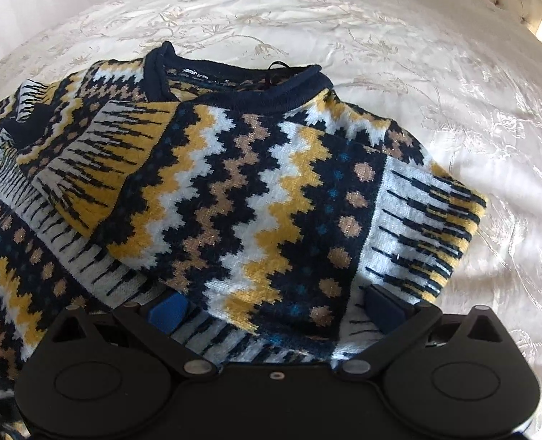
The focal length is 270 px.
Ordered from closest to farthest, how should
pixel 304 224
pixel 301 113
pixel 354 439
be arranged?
1. pixel 354 439
2. pixel 304 224
3. pixel 301 113

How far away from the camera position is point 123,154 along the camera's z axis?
0.160 meters

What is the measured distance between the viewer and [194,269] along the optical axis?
0.120m

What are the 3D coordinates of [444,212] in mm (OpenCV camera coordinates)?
(97, -5, 128)

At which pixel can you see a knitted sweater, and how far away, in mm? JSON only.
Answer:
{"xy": [240, 207], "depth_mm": 137}

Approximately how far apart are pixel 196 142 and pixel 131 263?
84 millimetres

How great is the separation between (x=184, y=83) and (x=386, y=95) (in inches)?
6.79

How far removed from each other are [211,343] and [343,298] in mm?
61

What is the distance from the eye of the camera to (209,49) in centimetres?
24.1

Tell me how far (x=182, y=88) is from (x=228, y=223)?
144 mm

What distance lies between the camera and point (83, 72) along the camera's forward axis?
233 mm

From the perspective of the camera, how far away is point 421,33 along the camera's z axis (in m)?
0.321

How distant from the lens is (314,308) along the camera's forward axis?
11.1 cm

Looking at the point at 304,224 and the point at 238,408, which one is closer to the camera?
the point at 238,408

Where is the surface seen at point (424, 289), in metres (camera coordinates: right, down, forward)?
(0.075, 0.033, 0.113)

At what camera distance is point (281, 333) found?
105 mm

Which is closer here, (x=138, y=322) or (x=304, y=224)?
(x=138, y=322)

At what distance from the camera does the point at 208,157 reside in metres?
0.154

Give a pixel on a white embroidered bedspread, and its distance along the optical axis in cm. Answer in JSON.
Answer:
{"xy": [456, 81], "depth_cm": 23.3}
